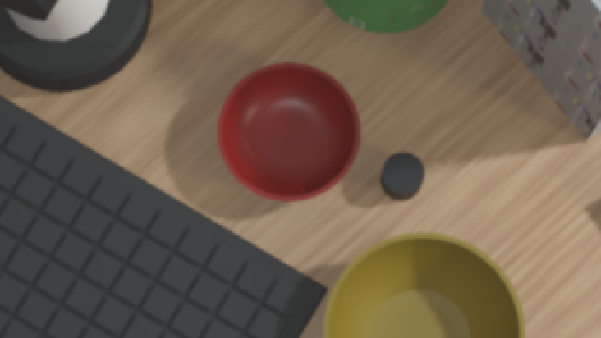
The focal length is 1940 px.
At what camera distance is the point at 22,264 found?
3.526 ft

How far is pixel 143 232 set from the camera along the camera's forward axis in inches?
42.61

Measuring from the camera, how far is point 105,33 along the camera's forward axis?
3.560 ft

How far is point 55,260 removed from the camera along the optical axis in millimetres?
1079

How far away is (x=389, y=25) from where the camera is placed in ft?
3.609

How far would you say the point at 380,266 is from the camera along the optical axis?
107.1 centimetres

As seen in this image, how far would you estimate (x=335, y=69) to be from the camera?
1118 millimetres

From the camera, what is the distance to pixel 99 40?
3.557 feet

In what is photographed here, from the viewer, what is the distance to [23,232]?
3.541 ft
